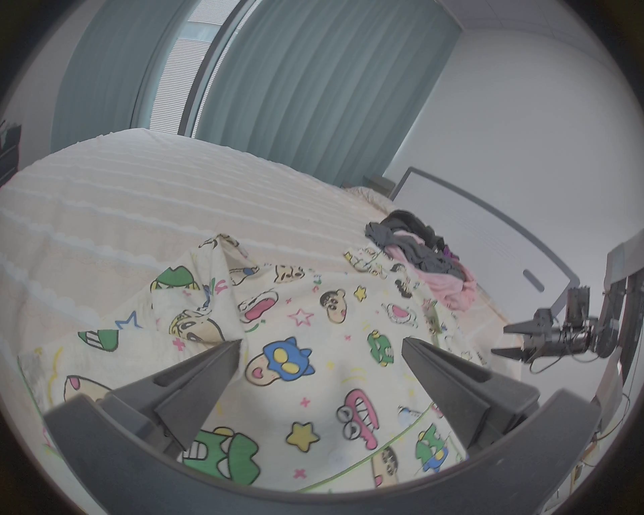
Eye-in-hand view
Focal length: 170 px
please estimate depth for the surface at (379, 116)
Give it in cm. 125.3
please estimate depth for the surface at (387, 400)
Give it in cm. 13.4
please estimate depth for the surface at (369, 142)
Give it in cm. 140.8
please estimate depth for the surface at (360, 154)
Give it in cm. 147.0
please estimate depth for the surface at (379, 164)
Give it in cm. 159.2
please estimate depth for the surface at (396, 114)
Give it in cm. 126.0
